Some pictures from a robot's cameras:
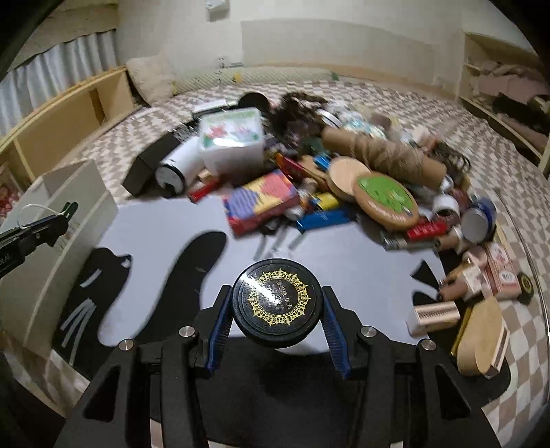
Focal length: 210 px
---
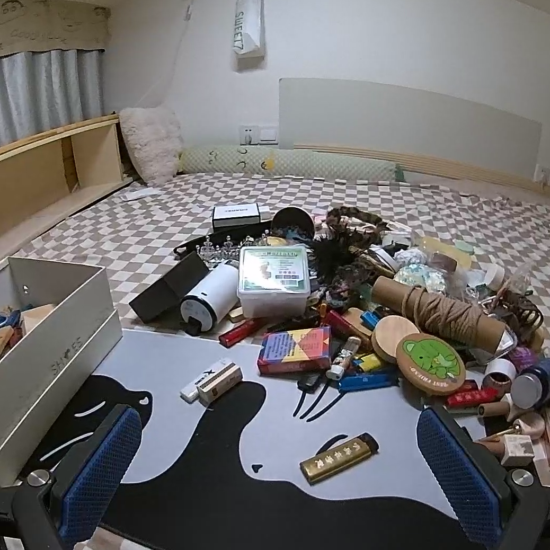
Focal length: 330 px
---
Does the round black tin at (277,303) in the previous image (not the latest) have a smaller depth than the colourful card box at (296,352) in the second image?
yes
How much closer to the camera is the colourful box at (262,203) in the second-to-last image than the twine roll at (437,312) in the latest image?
15.7 cm
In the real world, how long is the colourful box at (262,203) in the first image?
8.9 cm
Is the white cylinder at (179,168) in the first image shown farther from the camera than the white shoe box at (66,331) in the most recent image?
no
